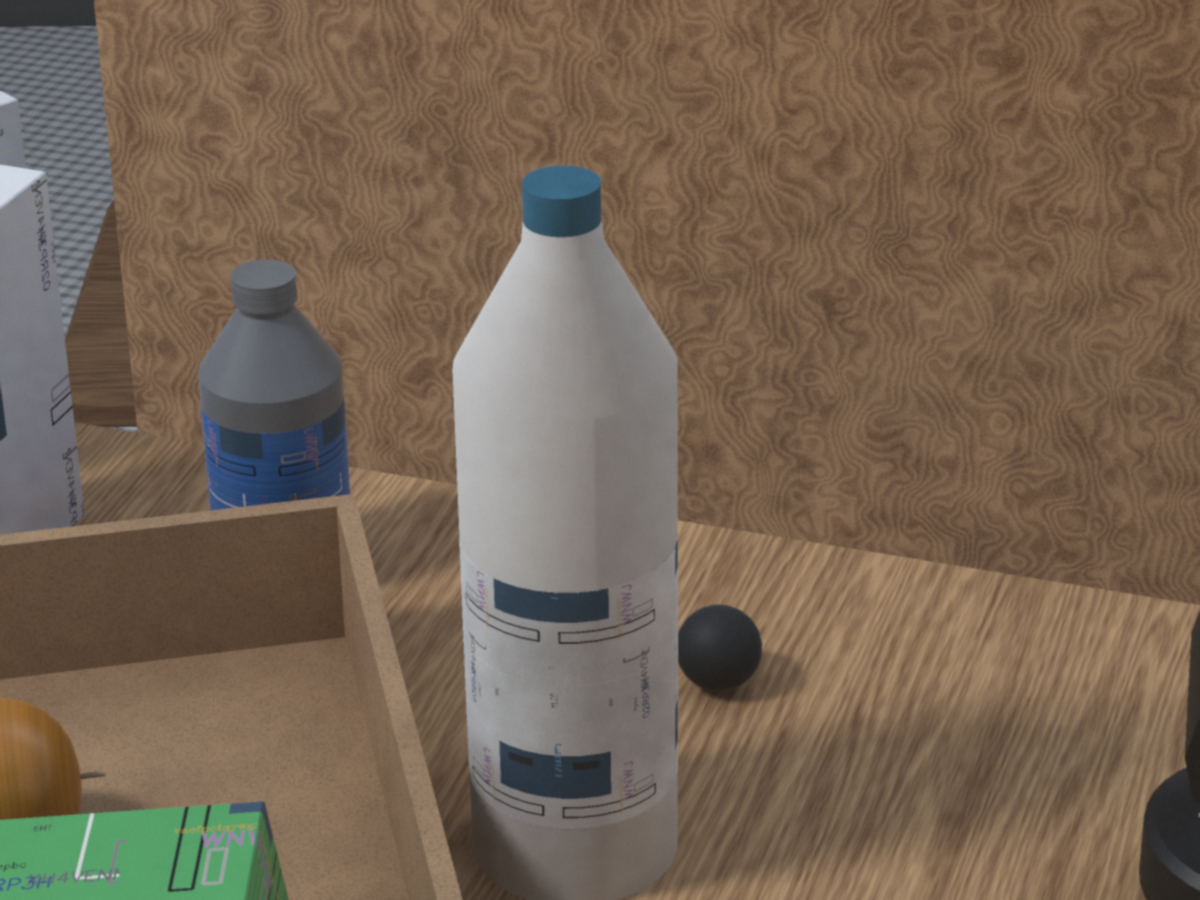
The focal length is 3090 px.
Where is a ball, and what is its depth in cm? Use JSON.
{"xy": [719, 647], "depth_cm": 139.5}
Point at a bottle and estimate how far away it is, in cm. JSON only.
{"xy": [272, 399], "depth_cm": 142.7}
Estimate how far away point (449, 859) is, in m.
1.192
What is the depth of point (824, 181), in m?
1.719
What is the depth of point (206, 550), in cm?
141.8
